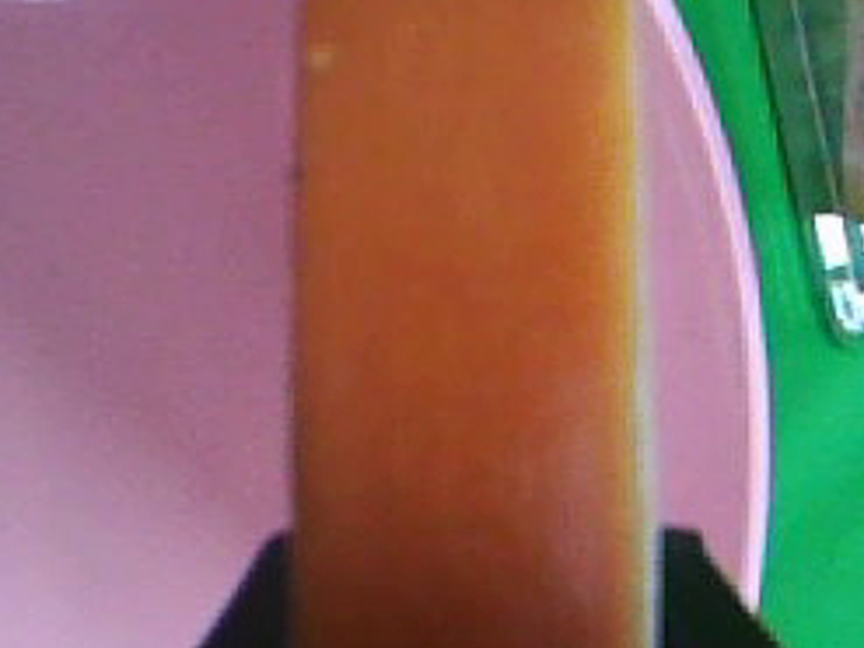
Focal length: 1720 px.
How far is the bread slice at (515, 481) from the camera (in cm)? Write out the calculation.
Physical span ≈ 1.8 cm
Edges: (295, 481), (645, 481)
Span in pixels = 645 − 295 = 350 px
Depth = focal length × physical span / span in pixels = 1720 × 1.8 / 350 = 8.8 cm
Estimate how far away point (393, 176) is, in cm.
8.7
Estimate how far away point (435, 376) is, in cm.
8.5
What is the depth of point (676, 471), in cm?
23.1
